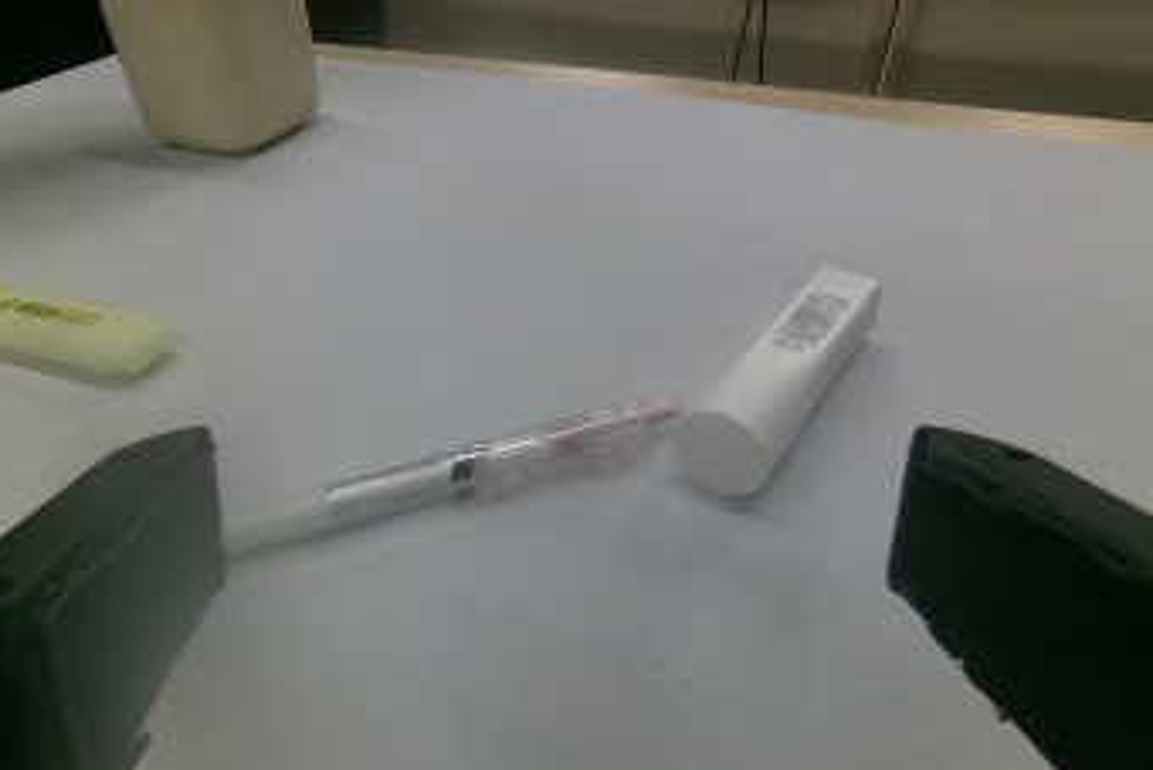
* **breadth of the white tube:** 24 millimetres.
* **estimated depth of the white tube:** 186 millimetres.
